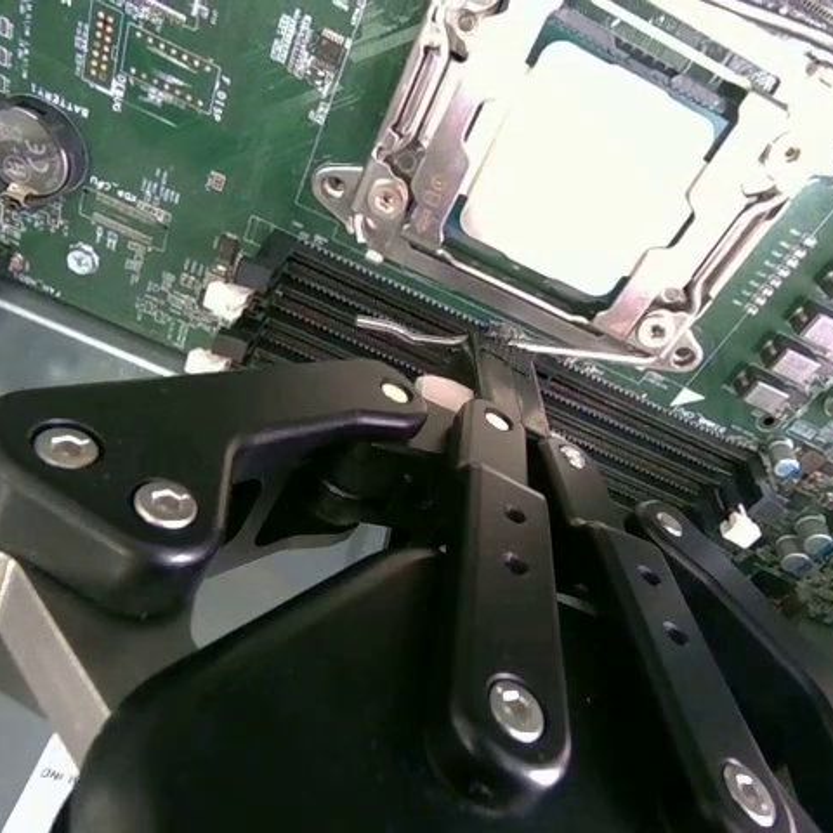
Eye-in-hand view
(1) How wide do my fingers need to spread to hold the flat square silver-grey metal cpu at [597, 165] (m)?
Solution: 0.044
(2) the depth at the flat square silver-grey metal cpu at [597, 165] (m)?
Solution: 0.140
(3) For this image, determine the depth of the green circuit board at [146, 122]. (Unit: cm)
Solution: 15.2
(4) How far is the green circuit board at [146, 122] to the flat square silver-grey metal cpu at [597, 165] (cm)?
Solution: 10.0
